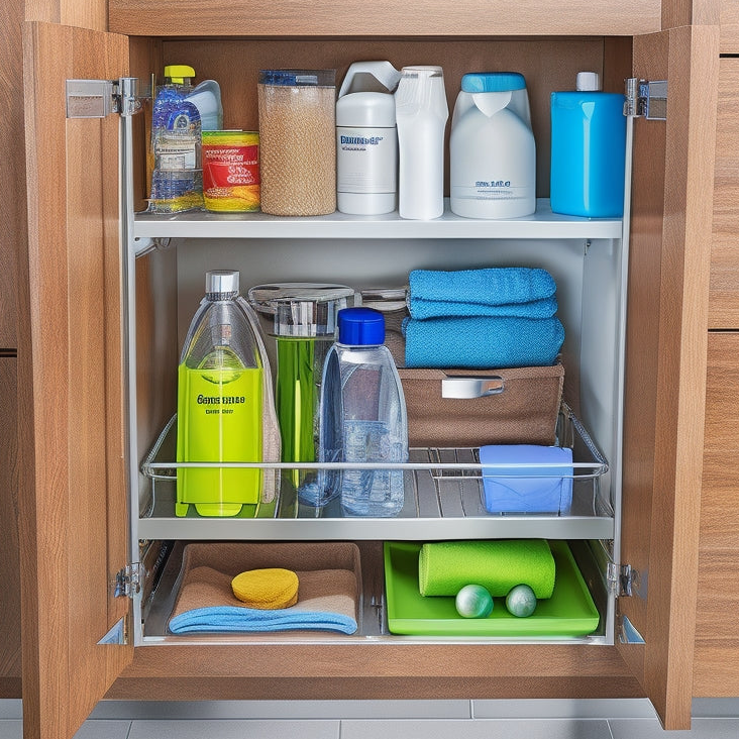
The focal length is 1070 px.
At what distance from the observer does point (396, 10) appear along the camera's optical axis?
3.64 feet

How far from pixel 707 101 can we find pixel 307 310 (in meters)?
0.53

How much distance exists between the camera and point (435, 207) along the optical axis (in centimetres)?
120

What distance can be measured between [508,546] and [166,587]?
42 centimetres

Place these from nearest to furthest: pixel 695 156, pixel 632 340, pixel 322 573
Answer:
pixel 695 156, pixel 632 340, pixel 322 573

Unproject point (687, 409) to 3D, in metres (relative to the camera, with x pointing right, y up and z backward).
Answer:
(0.28, -0.04, -0.96)

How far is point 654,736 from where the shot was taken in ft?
4.65

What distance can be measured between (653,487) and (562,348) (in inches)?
19.0

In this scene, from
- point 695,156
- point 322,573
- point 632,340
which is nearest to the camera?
point 695,156

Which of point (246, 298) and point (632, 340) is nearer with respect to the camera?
point (632, 340)

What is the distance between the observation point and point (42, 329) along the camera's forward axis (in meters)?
0.89

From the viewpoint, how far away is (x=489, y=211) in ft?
3.95

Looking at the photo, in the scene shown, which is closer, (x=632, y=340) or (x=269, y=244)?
(x=632, y=340)

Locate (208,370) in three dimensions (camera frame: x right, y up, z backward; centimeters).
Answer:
(-18, 0, -119)

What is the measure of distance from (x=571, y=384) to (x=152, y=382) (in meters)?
0.57

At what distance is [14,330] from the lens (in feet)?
3.76

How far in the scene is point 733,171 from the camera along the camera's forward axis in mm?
1049

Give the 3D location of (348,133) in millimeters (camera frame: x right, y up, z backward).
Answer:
(-23, 266, -1213)

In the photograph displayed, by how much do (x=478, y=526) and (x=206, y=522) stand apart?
300mm

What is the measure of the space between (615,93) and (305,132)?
1.18 feet

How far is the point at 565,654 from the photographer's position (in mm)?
1210

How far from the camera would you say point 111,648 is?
1096mm
